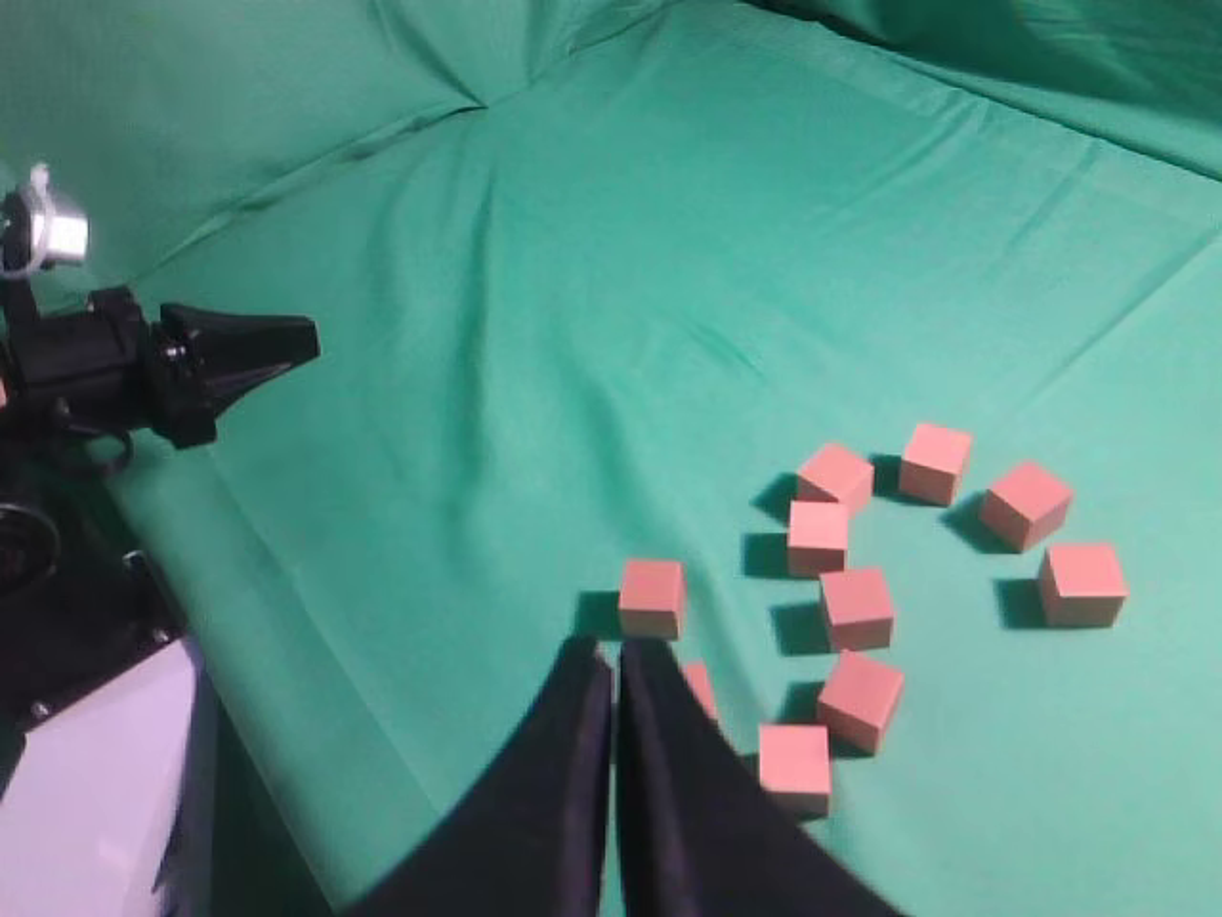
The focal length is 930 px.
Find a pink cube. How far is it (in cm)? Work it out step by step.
Position in the image: (860, 698)
Edges: (842, 738), (875, 661)
Span in the image = √((875 - 842)² + (738 - 661)²) = 84 px
Actual span ≈ 3.9 cm
Distance = focal length · actual span / span in the image = 930 · 3.9 / 84 = 43.2 cm
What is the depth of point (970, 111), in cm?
79.4
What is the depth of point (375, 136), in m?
0.898
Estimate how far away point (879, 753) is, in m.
0.432
